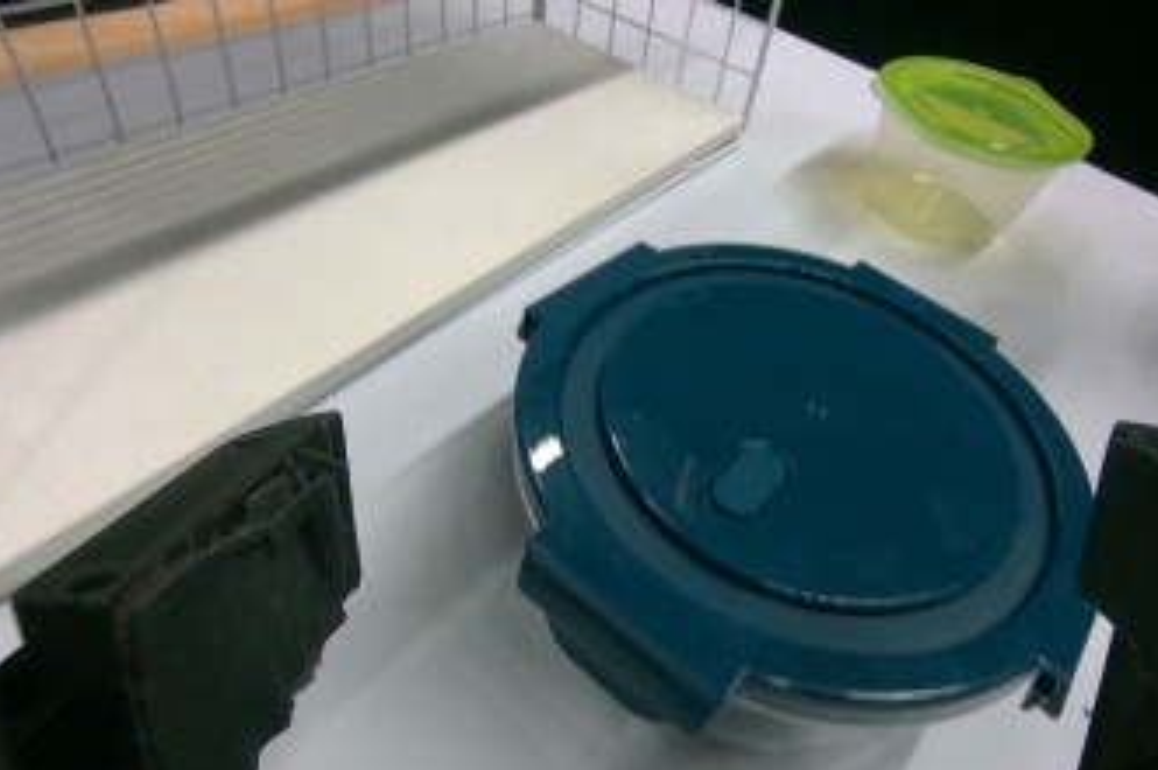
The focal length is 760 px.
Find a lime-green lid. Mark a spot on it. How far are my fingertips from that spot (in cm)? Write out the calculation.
Where the fingertips would meet: at (712, 471), depth ≈ 11.4 cm
Lime-green lid: at (977, 110), depth ≈ 39.7 cm
Forward = object depth − fingertip depth = 39.7 − 11.4 = 28.3 cm
Right of the fingertips ≈ 16.4 cm
Down from the fingertips ≈ -17.1 cm
Distance = √(forward² + right² + down²) = √(28.3² + 16.4² + (-17.1)²) = 36.9 cm
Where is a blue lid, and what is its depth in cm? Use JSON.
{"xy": [809, 488], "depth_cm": 17.9}
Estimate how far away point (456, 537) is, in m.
0.228
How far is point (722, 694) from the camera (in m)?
0.140
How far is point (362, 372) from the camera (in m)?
0.262
